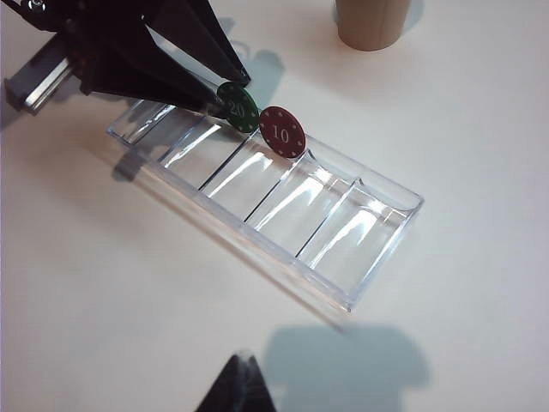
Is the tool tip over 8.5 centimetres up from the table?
yes

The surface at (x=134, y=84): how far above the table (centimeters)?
Its height is 6.6 centimetres.

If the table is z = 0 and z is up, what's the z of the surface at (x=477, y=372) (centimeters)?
Its height is 0.0 centimetres.

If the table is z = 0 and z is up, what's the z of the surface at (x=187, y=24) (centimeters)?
Its height is 7.7 centimetres.

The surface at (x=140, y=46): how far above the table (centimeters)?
It's 9.4 centimetres up.

